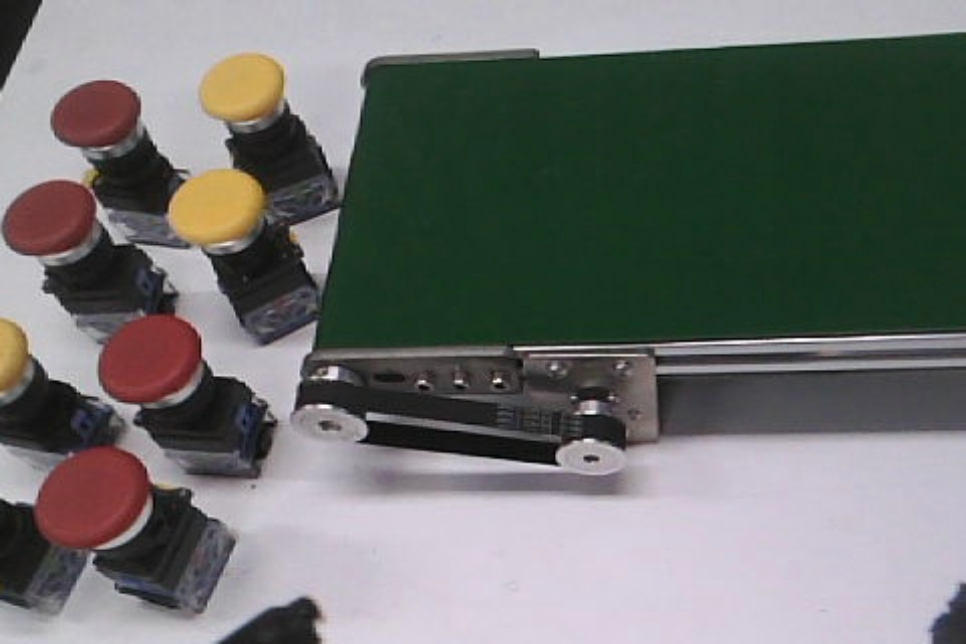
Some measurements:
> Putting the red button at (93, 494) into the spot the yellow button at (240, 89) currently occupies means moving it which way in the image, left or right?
right
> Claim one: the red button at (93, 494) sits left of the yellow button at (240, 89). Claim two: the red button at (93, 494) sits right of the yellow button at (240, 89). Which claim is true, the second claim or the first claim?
the first claim
